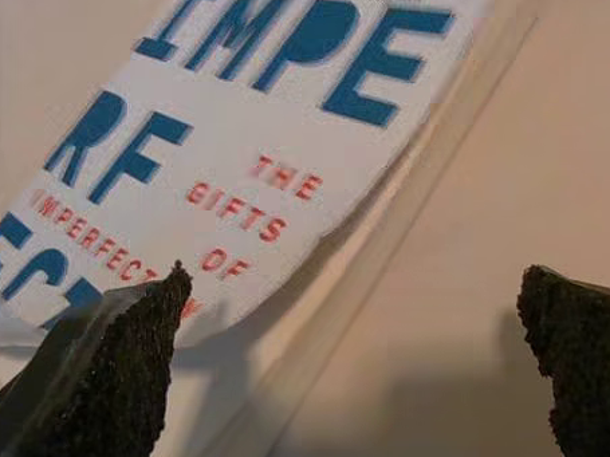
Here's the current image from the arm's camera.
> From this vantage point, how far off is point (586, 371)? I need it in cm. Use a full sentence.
From where the picture was taken, point (586, 371) is about 8.2 cm away.
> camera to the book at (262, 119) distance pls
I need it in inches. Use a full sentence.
The book at (262, 119) has a depth from the camera of 7.0 in.
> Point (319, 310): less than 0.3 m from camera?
Yes
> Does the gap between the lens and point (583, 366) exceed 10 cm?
No
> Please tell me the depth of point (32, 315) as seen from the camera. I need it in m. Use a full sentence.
Seen from the camera, point (32, 315) lies at a depth of 0.176 m.
